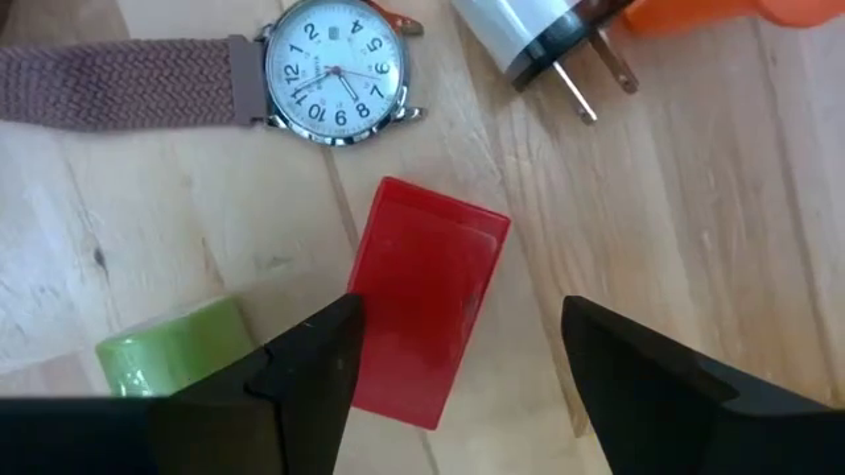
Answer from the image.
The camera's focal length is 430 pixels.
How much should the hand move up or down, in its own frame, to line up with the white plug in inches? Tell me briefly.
Target offset 2.5 in up.
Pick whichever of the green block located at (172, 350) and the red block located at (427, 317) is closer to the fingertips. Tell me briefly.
Go with the red block.
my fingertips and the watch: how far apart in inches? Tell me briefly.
About 2.8 in straight-line.
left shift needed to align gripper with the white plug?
no
